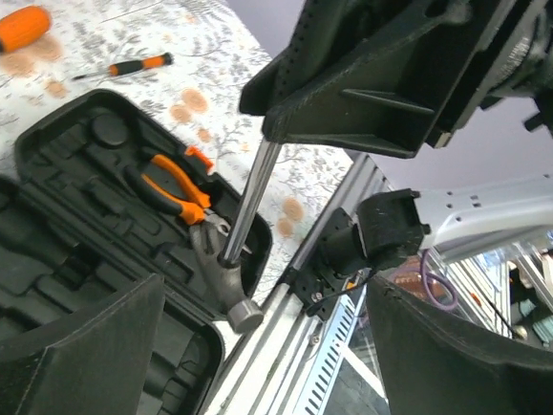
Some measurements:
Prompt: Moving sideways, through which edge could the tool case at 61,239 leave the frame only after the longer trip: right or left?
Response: right

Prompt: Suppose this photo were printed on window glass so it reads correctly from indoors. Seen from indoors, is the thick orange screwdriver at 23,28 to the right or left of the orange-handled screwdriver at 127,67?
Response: left

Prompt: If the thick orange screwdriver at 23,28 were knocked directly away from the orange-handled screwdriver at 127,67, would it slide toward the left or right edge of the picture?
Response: left

